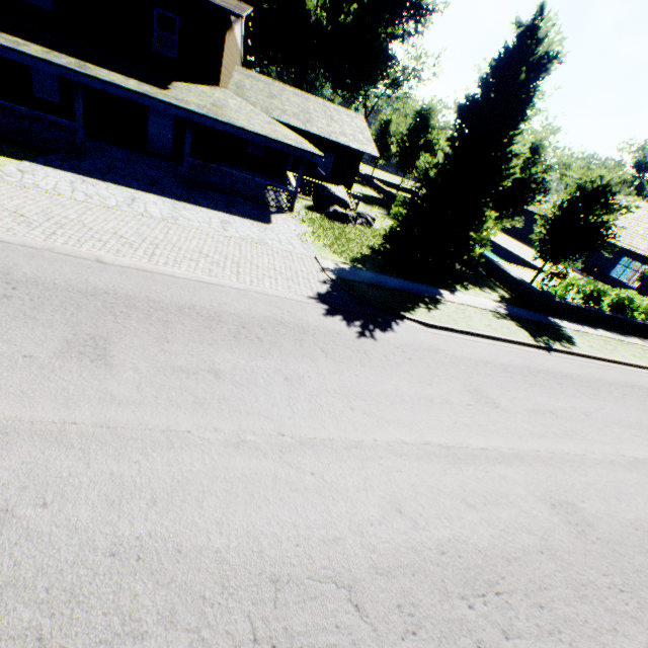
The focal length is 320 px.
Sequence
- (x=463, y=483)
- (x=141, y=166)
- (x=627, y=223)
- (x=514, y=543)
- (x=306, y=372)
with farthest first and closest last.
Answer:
(x=627, y=223) → (x=141, y=166) → (x=306, y=372) → (x=463, y=483) → (x=514, y=543)

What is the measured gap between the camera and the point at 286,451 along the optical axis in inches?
186

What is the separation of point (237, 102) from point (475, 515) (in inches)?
733

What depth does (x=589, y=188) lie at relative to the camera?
14.4m

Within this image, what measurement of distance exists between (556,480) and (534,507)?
113cm

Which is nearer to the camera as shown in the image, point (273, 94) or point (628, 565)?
point (628, 565)

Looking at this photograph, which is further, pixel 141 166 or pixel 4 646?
pixel 141 166

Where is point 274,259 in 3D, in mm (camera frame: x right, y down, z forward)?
(-1585, -2076, 10461)

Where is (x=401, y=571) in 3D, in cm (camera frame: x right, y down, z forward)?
(92, 295, 386)

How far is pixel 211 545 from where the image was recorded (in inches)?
137

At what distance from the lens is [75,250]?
7.32 metres

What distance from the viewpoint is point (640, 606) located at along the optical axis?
4.45 m

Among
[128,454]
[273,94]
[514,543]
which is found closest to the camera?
[128,454]

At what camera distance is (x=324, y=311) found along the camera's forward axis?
8.65 metres

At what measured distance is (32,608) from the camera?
2.71 meters

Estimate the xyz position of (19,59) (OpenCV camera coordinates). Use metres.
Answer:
(-10.53, -9.16, 11.21)

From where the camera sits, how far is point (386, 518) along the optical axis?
4348 millimetres

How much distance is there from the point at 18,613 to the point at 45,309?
4.52 m

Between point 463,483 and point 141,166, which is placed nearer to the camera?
point 463,483

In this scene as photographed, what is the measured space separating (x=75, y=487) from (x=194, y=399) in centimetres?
174

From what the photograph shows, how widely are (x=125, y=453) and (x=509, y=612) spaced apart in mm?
5025

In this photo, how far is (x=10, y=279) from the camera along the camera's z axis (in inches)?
231

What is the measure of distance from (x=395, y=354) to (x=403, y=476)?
133 inches
